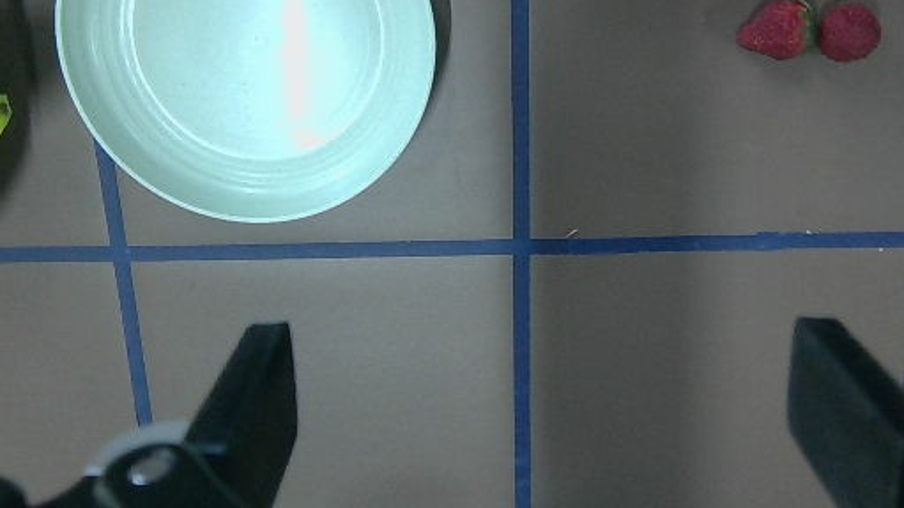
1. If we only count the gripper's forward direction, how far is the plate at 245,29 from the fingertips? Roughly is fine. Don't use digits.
Three hundred two millimetres
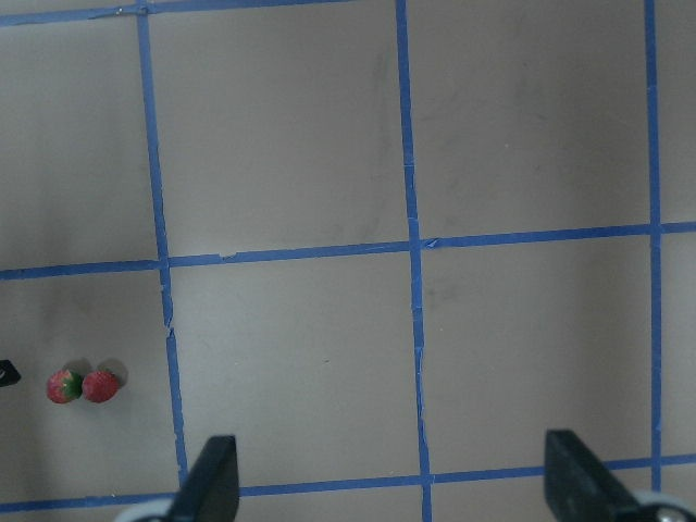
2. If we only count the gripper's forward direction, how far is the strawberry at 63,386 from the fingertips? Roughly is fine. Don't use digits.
Two hundred ninety-nine millimetres
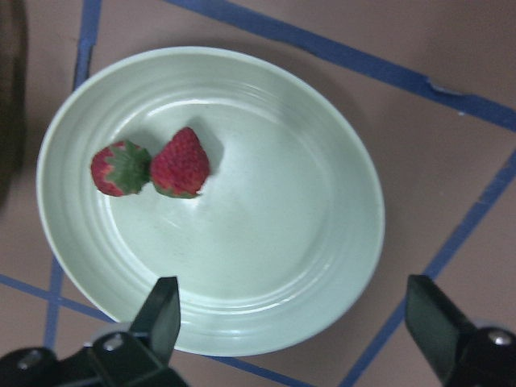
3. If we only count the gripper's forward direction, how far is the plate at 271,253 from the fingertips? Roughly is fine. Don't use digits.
Seventy-eight millimetres
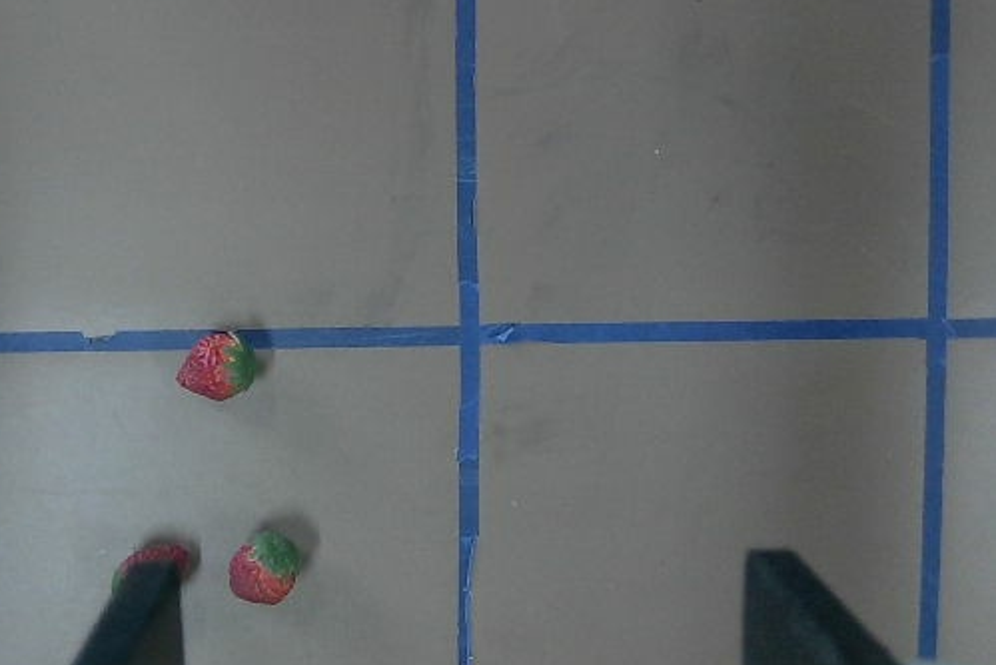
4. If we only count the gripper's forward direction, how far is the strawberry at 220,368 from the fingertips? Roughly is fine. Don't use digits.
Two hundred sixty-eight millimetres
